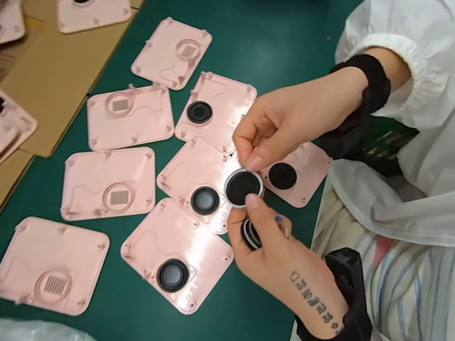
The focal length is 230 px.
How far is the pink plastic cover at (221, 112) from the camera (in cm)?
35.8
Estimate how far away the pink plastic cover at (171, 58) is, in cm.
39.0
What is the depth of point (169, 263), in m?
0.296
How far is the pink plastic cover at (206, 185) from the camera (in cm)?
32.6
